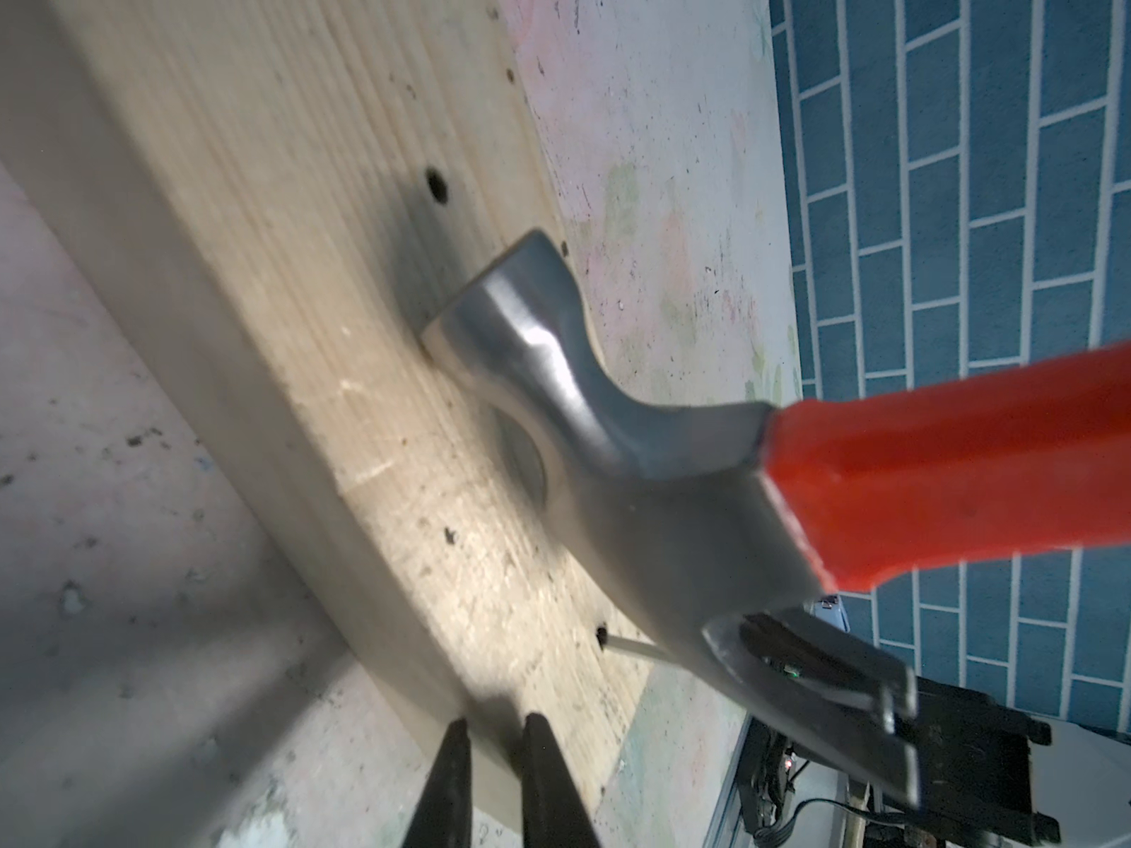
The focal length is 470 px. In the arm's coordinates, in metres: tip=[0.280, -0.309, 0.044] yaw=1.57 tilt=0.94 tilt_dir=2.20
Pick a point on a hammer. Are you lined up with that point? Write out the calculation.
Hammer: pixel (904, 466)
Where the gripper would land if lowered vertically: (495, 723)
Gap right in the picture: about 0.002 m
Gap up in the picture: about 0.048 m
Picture right, in the arm's axes = (cos(yaw), sin(yaw)) = (cos(1.57), sin(1.57)) = (0.001, 1.000)
Picture up, in the arm's axes = (-sin(yaw), cos(yaw)) = (-1.000, 0.001)
Move = gap right * picture right + gap up * picture up = 0.002 * (0.001, 1.000) + 0.048 * (-1.000, 0.001) = (-0.048, 0.002) m
Target = tip + move = (0.280, -0.309) + (-0.048, 0.002) = (0.232, -0.307) m
Length of the move = sqrt((-0.048)^2 + 0.002^2) = 0.048 m
Lined up (within 0.02 m)? 0.048 >= 0.02, so no
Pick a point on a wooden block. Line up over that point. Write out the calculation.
Wooden block: pixel (278, 169)
Where the gripper would land if lowered vertically: (495, 723)
Gap right in the picture: about -0.045 m
Gap up in the picture: about 0.085 m
Picture right, in the arm's axes = (cos(yaw), sin(yaw)) = (cos(1.57), sin(1.57)) = (0.001, 1.000)
Picture up, in the arm's axes = (-sin(yaw), cos(yaw)) = (-1.000, 0.001)
Move = gap right * picture right + gap up * picture up = -0.045 * (0.001, 1.000) + 0.085 * (-1.000, 0.001) = (-0.085, -0.045) m
Target = tip + move = (0.280, -0.309) + (-0.085, -0.045) = (0.195, -0.354) m
Length of the move = sqrt((-0.085)^2 + (-0.045)^2) = 0.096 m
Lined up to begin with (within 0.02 m)? 0.096 >= 0.02, so no
